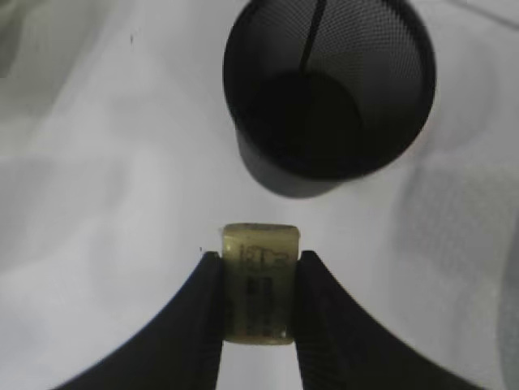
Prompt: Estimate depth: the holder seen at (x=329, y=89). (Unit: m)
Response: 0.244 m

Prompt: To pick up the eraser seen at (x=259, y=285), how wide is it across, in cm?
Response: 1.8 cm

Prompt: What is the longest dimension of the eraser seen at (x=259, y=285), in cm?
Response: 3.4 cm

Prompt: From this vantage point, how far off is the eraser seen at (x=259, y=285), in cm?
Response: 10.7 cm

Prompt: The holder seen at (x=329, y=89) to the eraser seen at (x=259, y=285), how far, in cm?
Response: 16.6 cm

